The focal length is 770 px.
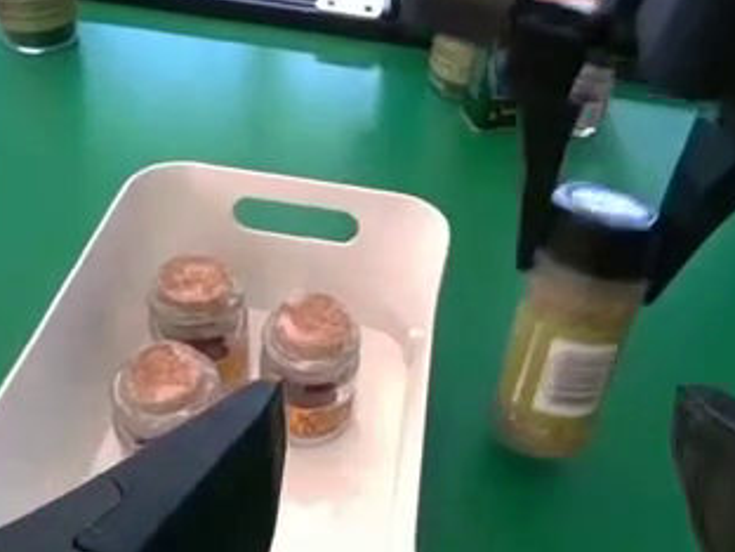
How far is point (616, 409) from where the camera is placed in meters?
0.363

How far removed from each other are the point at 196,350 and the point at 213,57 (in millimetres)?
350

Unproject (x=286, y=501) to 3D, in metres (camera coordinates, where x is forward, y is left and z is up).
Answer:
(0.310, 0.033, -0.092)

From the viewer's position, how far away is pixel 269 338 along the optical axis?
303mm

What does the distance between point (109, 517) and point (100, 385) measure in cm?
26.0

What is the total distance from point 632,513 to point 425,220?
154 mm

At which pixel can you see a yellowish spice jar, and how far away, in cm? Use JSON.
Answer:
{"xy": [566, 333], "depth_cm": 27.8}

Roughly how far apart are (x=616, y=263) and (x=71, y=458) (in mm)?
215

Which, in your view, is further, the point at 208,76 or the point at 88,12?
the point at 88,12

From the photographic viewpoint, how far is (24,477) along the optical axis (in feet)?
0.840

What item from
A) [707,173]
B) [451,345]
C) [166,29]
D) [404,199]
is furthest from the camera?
[166,29]

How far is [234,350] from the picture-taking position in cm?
32.7

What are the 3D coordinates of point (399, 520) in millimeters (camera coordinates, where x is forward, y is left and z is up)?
(270, -11, -87)

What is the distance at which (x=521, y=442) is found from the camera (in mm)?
306

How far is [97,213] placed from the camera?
436mm

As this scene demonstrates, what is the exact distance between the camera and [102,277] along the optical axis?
304 mm

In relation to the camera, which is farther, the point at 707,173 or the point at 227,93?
the point at 227,93

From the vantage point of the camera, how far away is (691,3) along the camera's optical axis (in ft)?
0.603
